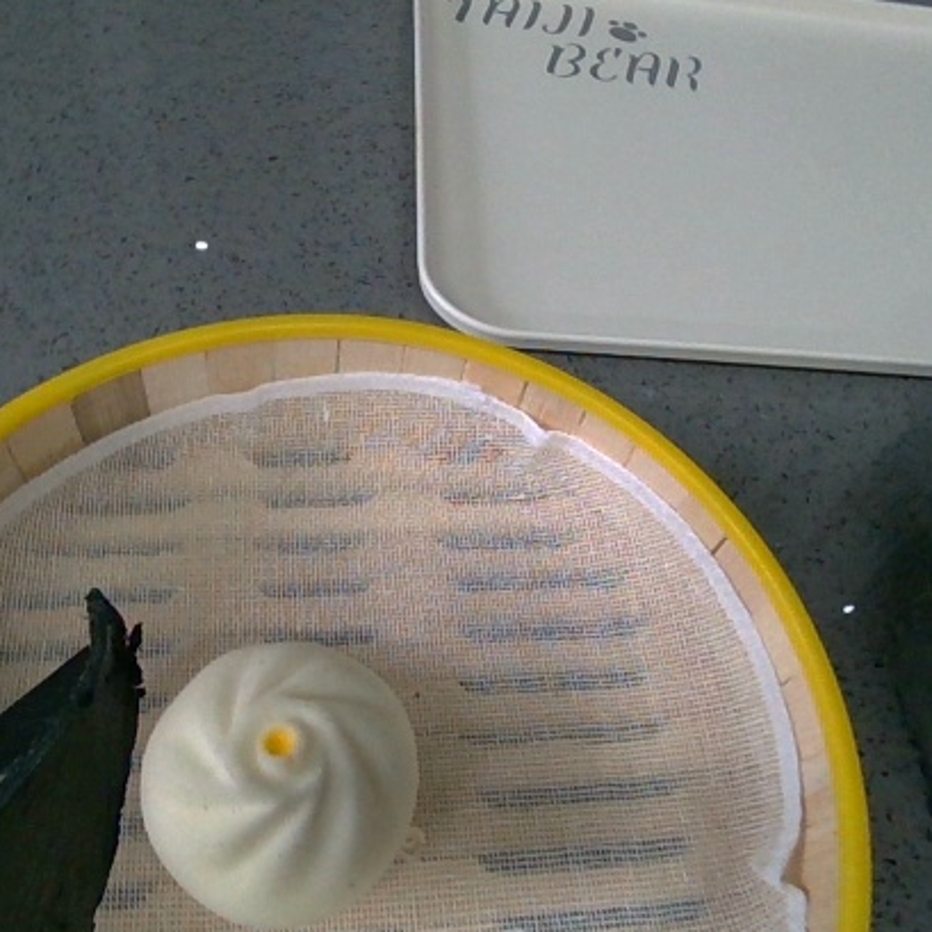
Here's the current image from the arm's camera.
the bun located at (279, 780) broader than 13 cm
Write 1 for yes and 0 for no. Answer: 0
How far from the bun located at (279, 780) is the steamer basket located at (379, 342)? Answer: about 117 mm
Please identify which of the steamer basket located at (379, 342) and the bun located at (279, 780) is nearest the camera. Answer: the bun
